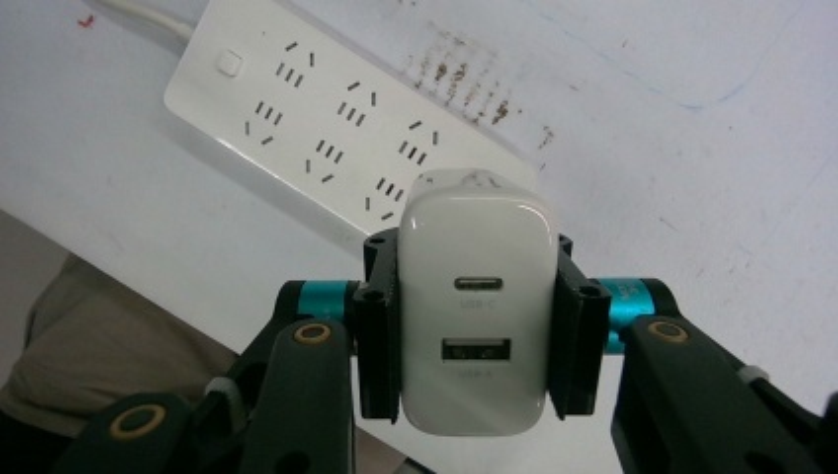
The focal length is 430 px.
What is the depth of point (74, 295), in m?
0.422
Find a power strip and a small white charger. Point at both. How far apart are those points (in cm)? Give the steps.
Power strip: pixel (275, 89), depth ≈ 24.9 cm
Small white charger: pixel (479, 234), depth ≈ 8.4 cm
Difference across the image ≈ 12.7 cm
Depth difference = 24.9 - 8.4 = 16.5 cm
Straight-line distance = sqrt(difference across the image^2 + depth difference^2) = sqrt(12.7^2 + 16.5^2) = 20.8 cm
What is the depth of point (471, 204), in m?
0.082
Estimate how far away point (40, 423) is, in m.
0.430
